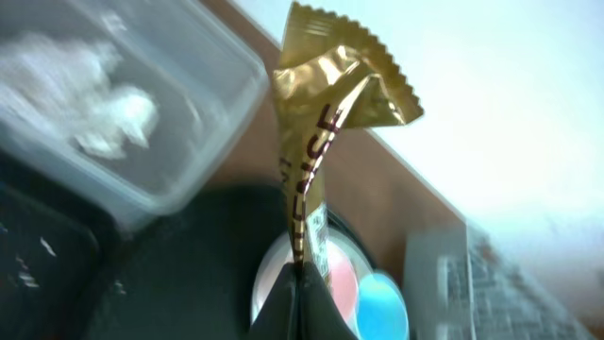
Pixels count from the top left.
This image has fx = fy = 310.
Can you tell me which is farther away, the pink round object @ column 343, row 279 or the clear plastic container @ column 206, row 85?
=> the clear plastic container
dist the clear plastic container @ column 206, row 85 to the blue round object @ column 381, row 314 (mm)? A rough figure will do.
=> 312 mm
